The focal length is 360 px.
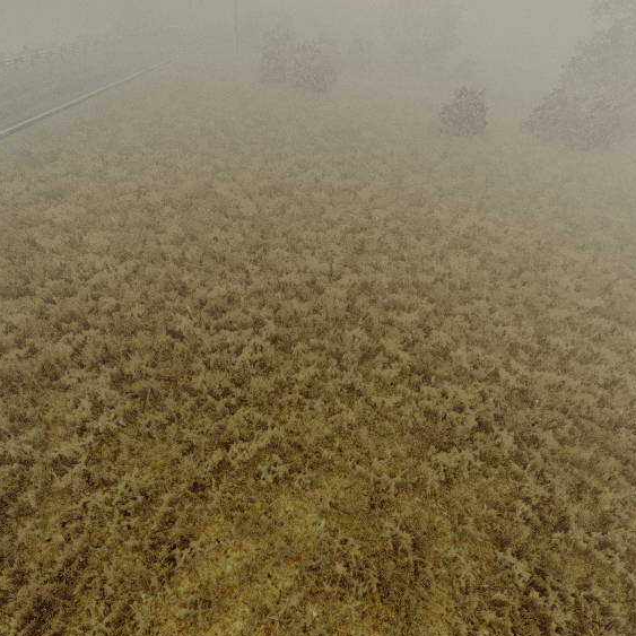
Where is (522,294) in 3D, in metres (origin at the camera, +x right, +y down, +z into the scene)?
(6.04, -0.68, 10.64)

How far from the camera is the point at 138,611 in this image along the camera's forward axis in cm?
495

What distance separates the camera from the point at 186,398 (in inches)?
294

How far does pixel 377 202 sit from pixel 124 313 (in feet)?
33.5

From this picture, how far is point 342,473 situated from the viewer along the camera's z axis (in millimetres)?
6660

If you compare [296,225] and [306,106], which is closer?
[296,225]

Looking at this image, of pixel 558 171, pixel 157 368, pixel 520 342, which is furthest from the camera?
pixel 558 171

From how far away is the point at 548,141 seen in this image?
23.3m

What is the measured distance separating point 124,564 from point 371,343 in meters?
6.27

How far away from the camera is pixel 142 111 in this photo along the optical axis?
2228 cm

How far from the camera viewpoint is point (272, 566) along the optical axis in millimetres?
5463

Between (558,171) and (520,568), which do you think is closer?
(520,568)

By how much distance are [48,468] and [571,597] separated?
8.62m

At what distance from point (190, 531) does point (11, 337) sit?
20.9 feet

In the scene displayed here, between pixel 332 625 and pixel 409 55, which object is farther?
pixel 409 55

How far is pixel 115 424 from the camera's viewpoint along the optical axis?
6908mm

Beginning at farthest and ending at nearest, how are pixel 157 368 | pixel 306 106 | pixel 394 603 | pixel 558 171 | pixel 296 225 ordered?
pixel 306 106
pixel 558 171
pixel 296 225
pixel 157 368
pixel 394 603

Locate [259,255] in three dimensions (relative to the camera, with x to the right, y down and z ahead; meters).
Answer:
(-1.87, -1.95, 11.64)

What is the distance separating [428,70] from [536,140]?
2604 centimetres

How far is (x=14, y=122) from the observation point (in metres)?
19.0

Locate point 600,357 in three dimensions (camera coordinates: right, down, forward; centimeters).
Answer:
(710, 101, 895)

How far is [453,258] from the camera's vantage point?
38.4 ft
